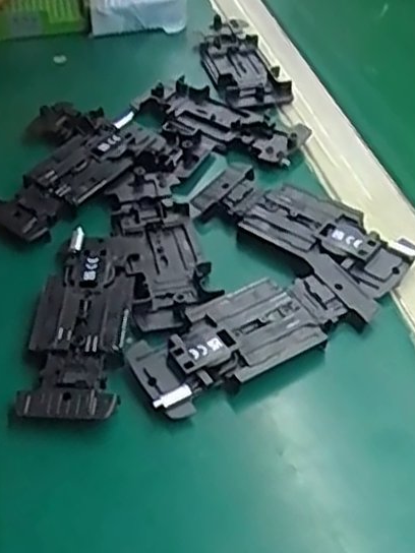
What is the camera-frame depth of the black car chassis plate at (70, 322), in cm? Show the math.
Edge pixels: (99, 237), (62, 419)
True size across the line of sight ≈ 9.4 cm
Size in pixels = √((99 − 62)² + (419 − 237)²) = 186 px
Focal length ≈ 740 px
Distance = focal length × true size / size in pixels = 740 × 9.4 / 186 = 37.4 cm
